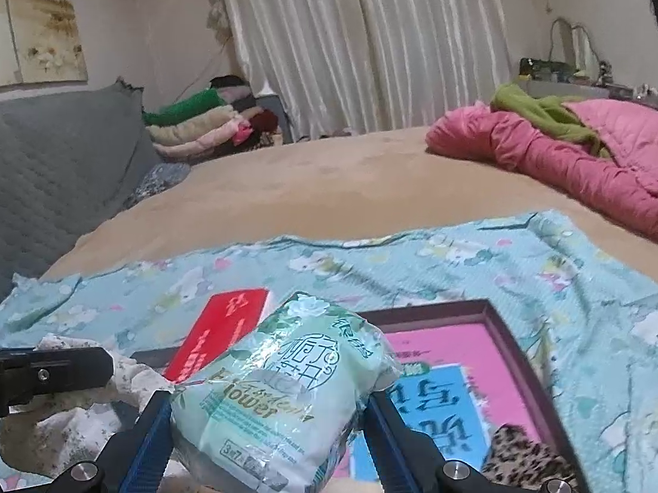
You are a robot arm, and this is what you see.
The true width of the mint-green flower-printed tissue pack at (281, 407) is 0.05 m.
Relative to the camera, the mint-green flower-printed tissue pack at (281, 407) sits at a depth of 0.10 m.
